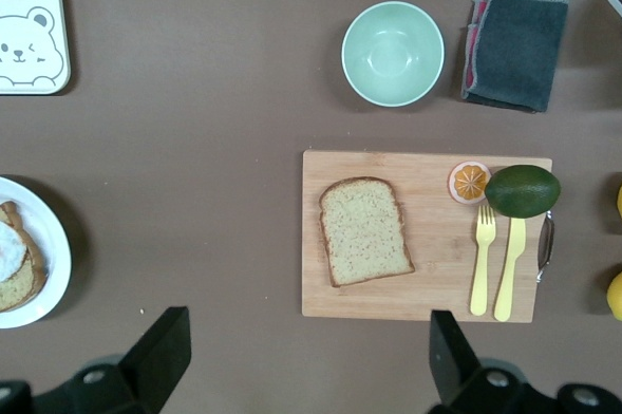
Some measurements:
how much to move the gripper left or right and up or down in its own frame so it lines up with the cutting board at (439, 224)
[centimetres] right: 14.9 centimetres and down: 5.8 centimetres
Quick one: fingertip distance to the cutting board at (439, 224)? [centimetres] 41.7 centimetres
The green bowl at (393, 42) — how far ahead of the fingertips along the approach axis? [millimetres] 369 millimetres
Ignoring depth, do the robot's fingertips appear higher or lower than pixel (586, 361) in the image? higher
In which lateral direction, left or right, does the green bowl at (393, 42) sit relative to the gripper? right
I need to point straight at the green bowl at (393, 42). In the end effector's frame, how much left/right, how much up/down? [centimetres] right: 8.0 centimetres and up: 17.8 centimetres
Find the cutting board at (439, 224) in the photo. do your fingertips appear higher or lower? lower
